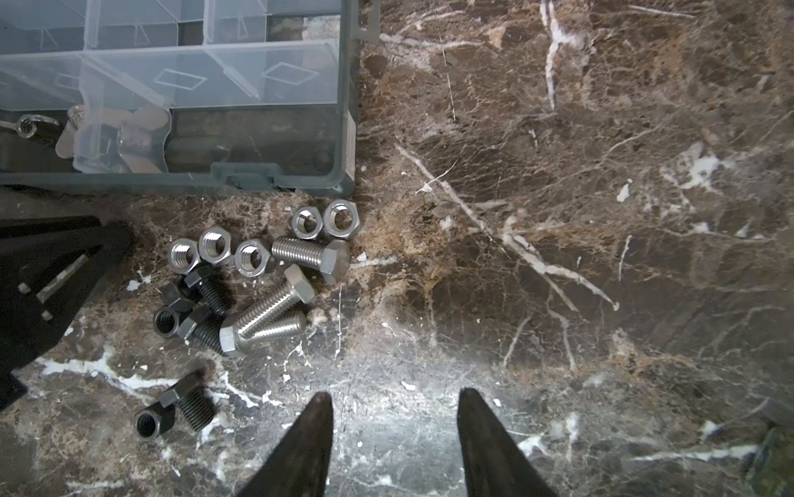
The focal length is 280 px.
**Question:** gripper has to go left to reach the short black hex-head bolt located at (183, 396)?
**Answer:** yep

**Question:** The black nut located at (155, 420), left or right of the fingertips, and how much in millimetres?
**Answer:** 164 millimeters left

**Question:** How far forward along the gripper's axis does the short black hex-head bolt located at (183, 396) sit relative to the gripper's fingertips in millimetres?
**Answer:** 61 millimeters

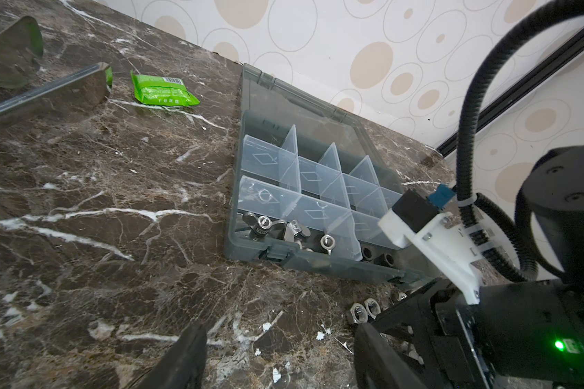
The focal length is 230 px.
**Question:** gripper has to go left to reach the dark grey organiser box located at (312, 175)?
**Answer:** nope

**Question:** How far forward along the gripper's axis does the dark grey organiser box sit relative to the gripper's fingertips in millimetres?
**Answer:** 258 millimeters

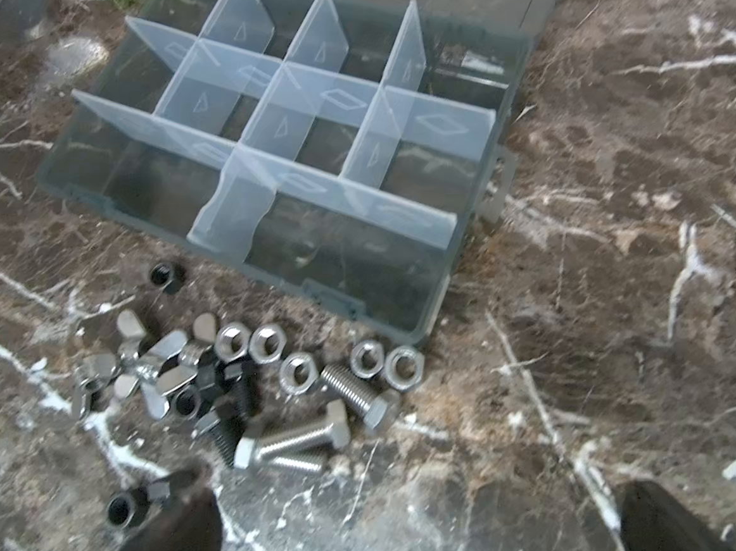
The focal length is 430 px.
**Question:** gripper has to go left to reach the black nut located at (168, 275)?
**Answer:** yep

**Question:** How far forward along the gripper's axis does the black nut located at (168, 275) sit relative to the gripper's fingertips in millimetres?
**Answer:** 215 millimeters

